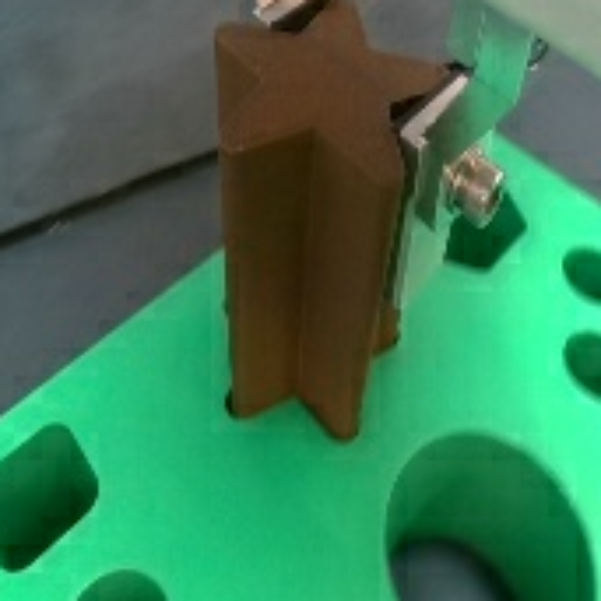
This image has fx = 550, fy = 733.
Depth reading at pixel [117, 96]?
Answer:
27.9 cm
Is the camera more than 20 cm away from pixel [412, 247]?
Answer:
no
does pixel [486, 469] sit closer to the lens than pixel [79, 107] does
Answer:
yes
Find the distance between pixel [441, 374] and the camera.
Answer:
16.2 cm
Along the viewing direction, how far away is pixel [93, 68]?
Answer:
27.4 cm
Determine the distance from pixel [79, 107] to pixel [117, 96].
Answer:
1.9 cm
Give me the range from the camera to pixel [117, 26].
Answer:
27.7 cm
